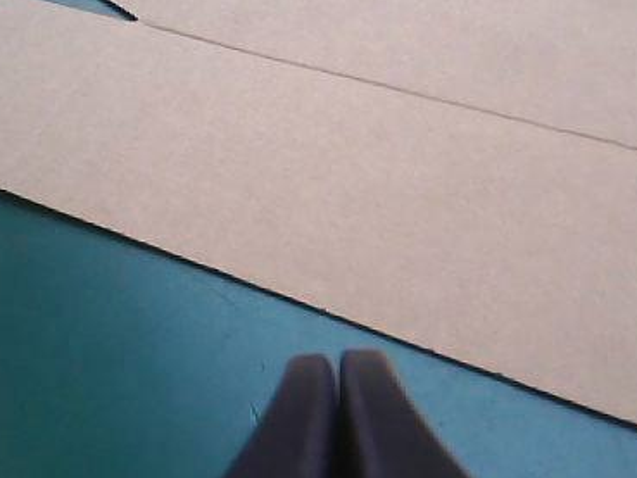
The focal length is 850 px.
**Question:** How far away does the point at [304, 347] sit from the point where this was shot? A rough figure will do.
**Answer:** 23 centimetres.

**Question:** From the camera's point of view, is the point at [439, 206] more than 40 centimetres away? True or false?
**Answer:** False.

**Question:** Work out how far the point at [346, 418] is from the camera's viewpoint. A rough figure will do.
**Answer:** 10 centimetres.

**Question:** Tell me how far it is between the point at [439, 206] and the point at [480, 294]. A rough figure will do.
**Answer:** 3 centimetres.

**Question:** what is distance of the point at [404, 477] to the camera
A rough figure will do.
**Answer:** 8 centimetres.

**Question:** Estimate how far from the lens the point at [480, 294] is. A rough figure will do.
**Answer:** 23 centimetres.

